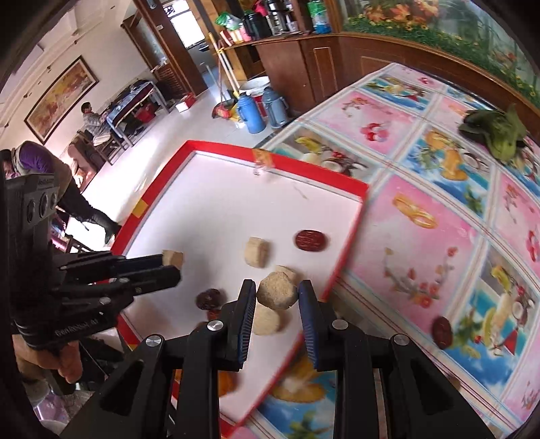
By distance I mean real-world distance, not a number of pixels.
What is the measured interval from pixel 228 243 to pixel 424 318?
0.204m

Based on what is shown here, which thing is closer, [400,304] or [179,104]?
[400,304]

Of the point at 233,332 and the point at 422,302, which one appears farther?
the point at 422,302

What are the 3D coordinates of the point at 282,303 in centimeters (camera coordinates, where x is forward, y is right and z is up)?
(11.4, 0.4, -4.0)

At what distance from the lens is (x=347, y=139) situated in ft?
0.813

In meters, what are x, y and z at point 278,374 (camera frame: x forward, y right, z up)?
(0.136, 0.002, -0.112)

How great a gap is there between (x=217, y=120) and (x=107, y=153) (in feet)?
7.969

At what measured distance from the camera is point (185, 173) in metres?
0.280

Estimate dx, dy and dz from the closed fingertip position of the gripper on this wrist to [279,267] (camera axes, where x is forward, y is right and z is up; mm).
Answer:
(55, 2, 5)

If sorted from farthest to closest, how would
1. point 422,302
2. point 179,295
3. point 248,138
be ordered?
point 248,138
point 179,295
point 422,302

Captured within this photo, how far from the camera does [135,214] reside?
24.3 cm

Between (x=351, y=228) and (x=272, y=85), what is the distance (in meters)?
1.669

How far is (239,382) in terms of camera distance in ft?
0.483

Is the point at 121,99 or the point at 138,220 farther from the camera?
the point at 121,99

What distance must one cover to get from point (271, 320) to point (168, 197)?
223 mm

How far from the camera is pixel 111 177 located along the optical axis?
235.3 centimetres

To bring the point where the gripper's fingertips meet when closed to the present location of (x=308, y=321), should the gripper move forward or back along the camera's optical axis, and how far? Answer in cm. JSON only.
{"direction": "back", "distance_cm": 4.4}

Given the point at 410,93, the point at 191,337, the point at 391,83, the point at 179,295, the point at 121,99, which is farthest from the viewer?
the point at 121,99

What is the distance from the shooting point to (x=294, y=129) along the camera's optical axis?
0.271 m

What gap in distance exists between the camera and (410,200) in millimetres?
187

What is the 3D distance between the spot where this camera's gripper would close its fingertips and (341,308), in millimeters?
70

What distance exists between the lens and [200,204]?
0.803 feet

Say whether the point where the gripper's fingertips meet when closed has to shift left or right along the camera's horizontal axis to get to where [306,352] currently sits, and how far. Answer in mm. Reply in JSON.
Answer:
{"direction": "right", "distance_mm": 25}

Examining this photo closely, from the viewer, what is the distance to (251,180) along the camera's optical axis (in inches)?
9.54

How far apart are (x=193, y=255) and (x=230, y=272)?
5.2 centimetres

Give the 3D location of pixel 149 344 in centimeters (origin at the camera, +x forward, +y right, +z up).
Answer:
(6.1, -4.9, -4.3)

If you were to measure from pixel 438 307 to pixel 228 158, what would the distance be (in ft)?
0.972
